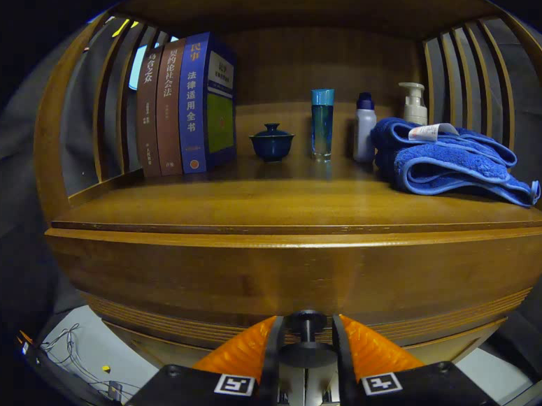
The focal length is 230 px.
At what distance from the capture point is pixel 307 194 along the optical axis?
179 millimetres

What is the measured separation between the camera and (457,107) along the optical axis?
261 mm

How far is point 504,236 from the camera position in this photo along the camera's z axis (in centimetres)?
9.4

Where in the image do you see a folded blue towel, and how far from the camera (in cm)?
(451, 164), 14.9 cm

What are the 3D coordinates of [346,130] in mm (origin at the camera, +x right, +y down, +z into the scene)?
(147, -174, 429)

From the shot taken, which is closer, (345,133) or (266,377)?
(266,377)

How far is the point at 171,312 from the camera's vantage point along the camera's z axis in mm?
144

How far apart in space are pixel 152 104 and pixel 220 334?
35.2cm

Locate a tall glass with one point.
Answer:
[322,124]

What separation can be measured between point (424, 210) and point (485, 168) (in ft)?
0.31

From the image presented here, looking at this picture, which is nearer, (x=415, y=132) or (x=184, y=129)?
(x=415, y=132)

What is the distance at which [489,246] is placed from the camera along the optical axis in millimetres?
96

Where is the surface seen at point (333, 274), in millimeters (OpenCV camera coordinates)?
(33, 44, 115)

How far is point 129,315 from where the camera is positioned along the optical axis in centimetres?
15.4

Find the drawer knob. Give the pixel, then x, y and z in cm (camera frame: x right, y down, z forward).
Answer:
(307,322), at (2.0, 8.3, 12.1)

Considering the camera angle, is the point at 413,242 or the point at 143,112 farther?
the point at 143,112

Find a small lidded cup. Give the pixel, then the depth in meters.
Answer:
(272, 142), 0.341 meters

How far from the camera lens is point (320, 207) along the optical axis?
150 millimetres

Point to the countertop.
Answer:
(290, 205)

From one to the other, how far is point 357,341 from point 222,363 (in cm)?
6.8

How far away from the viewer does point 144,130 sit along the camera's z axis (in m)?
0.30

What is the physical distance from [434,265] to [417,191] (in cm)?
8.9
